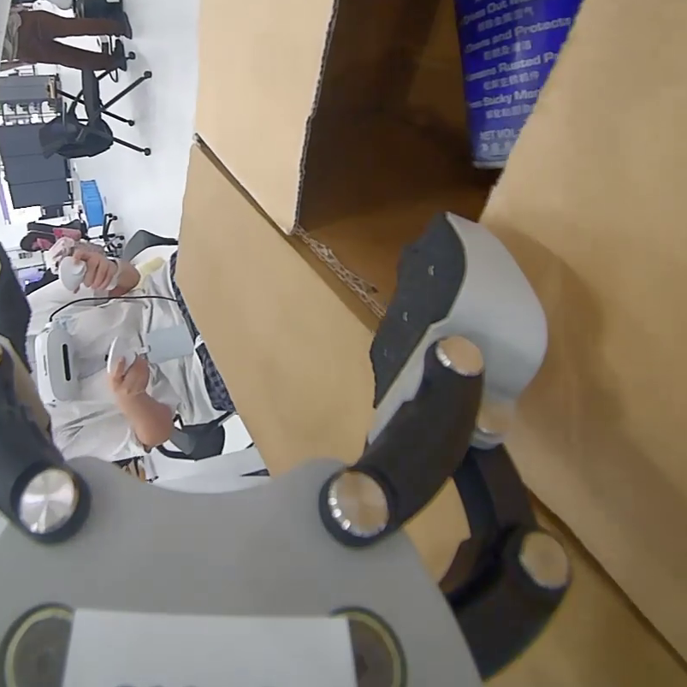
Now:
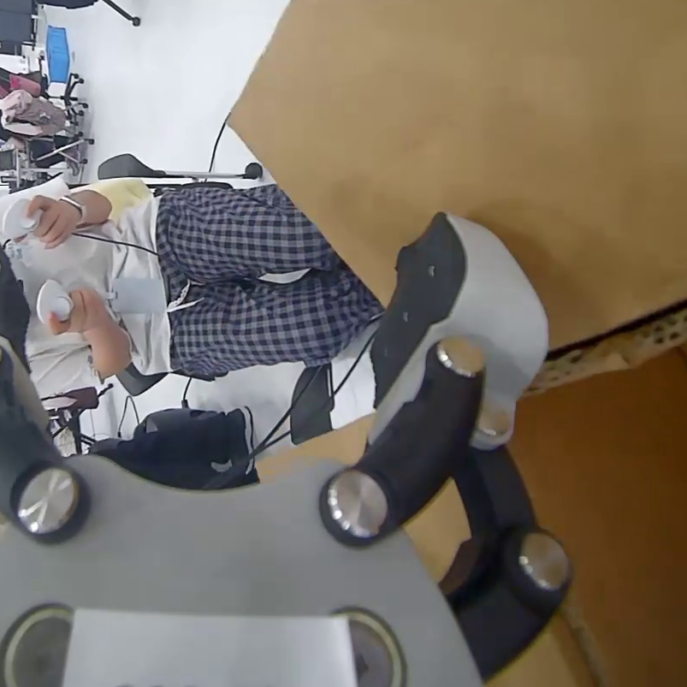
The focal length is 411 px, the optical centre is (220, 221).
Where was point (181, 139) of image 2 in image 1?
hidden
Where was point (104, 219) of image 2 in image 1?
[133, 285]
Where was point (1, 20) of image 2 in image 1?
[43, 189]
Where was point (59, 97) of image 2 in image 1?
[98, 237]
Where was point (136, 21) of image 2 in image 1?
[147, 151]
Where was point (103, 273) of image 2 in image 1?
[136, 331]
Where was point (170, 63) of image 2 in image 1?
[180, 174]
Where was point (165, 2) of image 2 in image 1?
[166, 130]
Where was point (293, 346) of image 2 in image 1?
hidden
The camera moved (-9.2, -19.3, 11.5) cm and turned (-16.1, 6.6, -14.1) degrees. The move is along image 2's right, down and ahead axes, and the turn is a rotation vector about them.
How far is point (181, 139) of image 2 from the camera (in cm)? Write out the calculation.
Match in image 1: hidden, so can't triangulate
Estimated depth ≈ 198.4 cm
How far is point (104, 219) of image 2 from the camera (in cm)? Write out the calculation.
Match in image 1: (133, 285)
Lens distortion: small
Without the rotation = (133, 285) rotated by (16.1, -6.6, 14.1) degrees = (83, 140)
Disparity in y = 140 - 219 = -79 px
Pixels from centre = 140 - 221 = -81 px
Depth = (focal length · move down - pixels from centre · move ahead) / disparity = (411 · (-19.3) - (-81) · 11.5) / (-79) = (-7932.3 - (-931.5)) / (-79) = -7000.8 / (-79) = 88.6 cm
